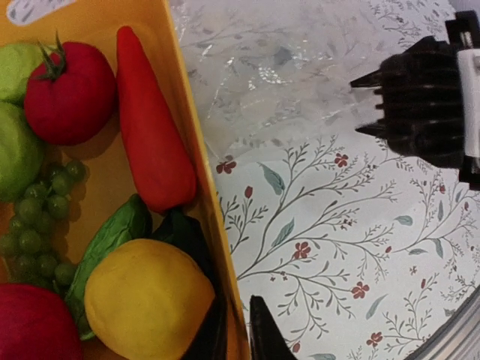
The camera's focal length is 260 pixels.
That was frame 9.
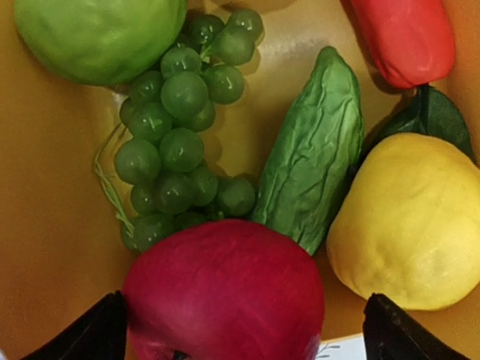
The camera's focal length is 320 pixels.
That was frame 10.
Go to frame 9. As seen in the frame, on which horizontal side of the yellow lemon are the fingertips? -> right
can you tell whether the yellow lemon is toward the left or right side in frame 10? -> right
